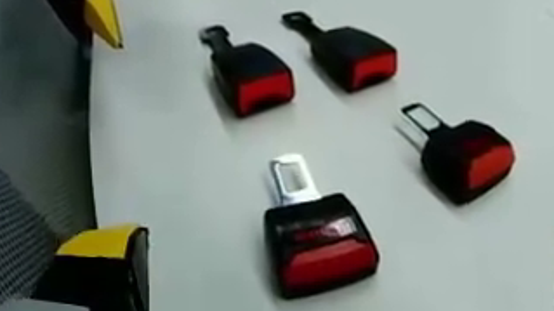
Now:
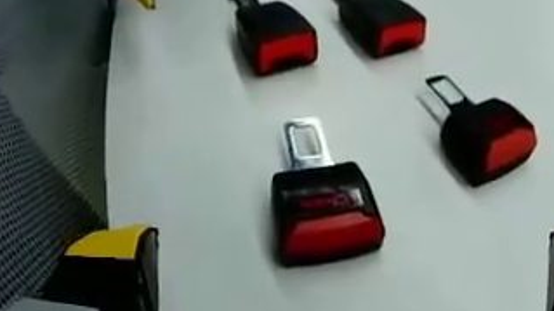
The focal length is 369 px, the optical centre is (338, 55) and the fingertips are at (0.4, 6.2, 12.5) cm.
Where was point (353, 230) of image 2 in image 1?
[348, 257]
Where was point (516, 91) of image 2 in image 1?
[488, 111]
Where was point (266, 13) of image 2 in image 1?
[241, 55]
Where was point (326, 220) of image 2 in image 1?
[322, 250]
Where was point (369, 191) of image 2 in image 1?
[359, 219]
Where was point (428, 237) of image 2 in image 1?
[418, 257]
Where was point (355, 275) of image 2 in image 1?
[352, 300]
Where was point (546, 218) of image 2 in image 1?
[534, 231]
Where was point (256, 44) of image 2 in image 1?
[234, 86]
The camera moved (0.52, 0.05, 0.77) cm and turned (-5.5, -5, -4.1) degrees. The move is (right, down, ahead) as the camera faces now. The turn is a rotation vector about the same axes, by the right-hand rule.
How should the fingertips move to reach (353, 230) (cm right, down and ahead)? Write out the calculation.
Match in image 1: (348, 257)
Lens distortion: too large to triangulate
Depth ~ 15.6 cm
Right of the camera ~ 0.7 cm
Down from the camera ~ 8.0 cm
Offset = (right, down, depth) - fingertips = (0.7, 8.0, 15.6) - (0.4, 6.2, 12.5) = (0.3, 1.8, 3.1) cm
Is that point where the fingertips would close? no
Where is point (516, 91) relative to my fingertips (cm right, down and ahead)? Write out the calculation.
Match in image 1: (488, 111)
Lens distortion: too large to triangulate
Depth ~ 27.8 cm
Right of the camera ~ 14.6 cm
Down from the camera ~ 3.0 cm
Offset = (right, down, depth) - fingertips = (14.6, 3.0, 27.8) - (0.4, 6.2, 12.5) = (14.2, -3.2, 15.3) cm
Is that point where the fingertips would close? no
